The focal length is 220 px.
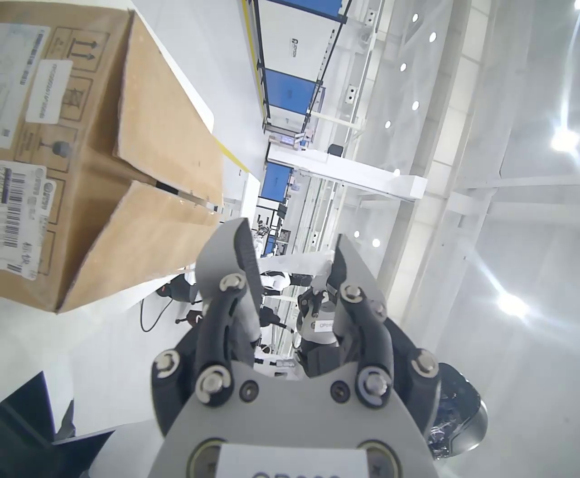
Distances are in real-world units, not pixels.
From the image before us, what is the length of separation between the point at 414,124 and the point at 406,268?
4.04m

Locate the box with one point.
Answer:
[90,182]

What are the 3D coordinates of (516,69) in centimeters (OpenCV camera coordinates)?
(453.5, -349.7, 380.9)

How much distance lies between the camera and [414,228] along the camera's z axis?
5.81 meters

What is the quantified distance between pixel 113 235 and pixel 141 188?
4.4 cm

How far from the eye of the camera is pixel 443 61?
17.450 feet

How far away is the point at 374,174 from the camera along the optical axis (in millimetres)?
6238

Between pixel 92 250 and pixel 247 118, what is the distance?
4.27 m

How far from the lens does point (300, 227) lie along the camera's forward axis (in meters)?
7.87

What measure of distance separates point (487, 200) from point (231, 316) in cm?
615.1

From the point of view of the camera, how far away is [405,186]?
5.76m

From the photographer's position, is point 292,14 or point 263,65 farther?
point 263,65

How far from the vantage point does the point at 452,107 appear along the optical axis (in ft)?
16.75

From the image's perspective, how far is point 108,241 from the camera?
16.4cm

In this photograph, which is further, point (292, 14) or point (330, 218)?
point (330, 218)

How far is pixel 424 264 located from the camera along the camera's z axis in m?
5.91

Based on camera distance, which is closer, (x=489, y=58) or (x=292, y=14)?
(x=292, y=14)

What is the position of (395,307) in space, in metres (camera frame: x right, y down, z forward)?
(2.884, 1.979, 6.231)
